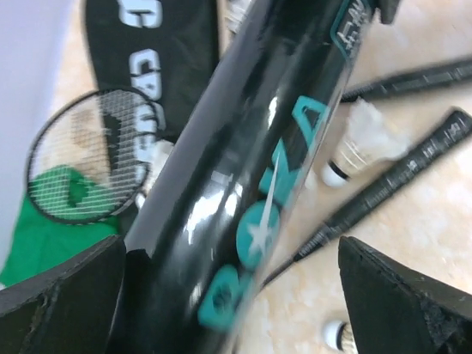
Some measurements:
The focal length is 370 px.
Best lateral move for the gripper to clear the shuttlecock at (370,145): left.
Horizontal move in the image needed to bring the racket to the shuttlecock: right.
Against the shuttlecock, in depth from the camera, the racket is farther.
